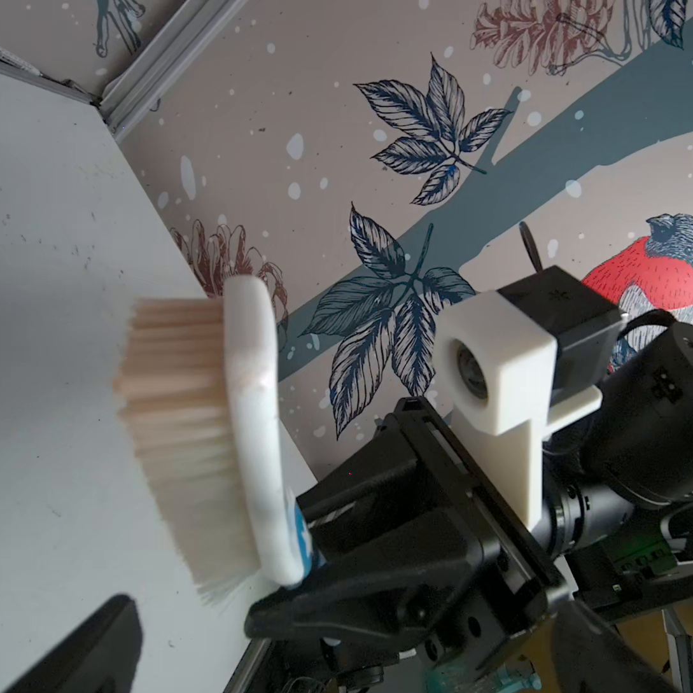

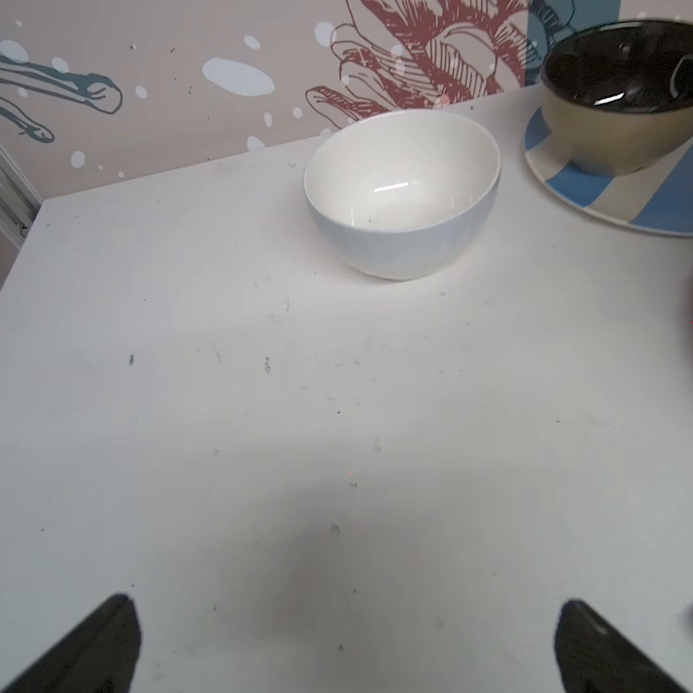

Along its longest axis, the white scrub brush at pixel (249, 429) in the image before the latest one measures 73 mm.
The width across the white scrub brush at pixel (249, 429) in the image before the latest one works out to 29 mm.
